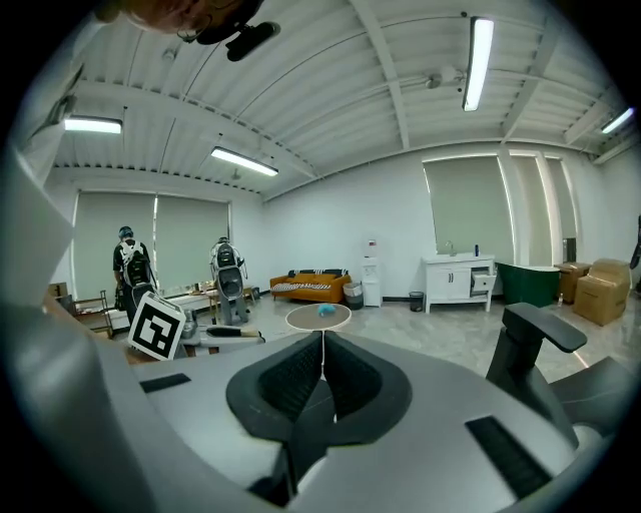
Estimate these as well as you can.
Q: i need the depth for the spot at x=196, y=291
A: around 2.77 metres
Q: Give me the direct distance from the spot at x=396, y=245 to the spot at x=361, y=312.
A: around 1.34 metres
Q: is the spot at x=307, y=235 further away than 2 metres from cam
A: yes
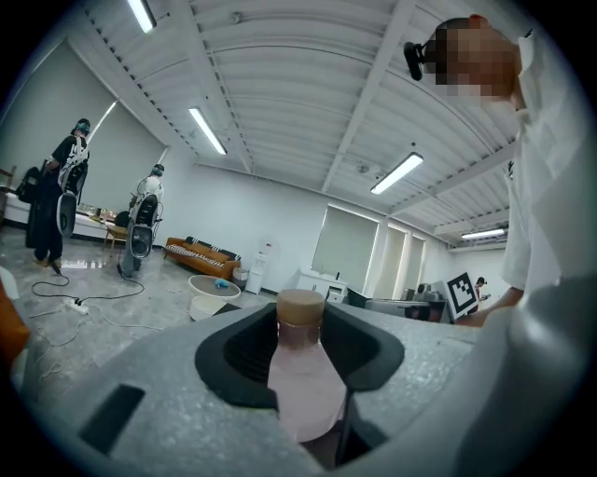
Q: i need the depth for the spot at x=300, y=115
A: around 1.65 metres
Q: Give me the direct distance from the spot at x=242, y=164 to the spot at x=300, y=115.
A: around 2.36 metres
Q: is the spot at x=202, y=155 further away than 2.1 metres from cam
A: yes
